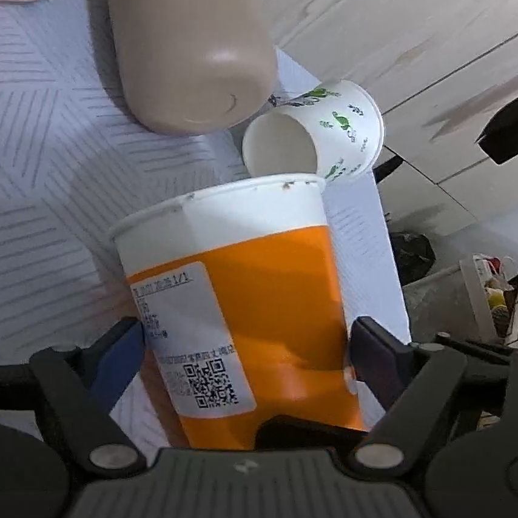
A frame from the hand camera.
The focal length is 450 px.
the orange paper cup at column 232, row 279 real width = 62 millimetres
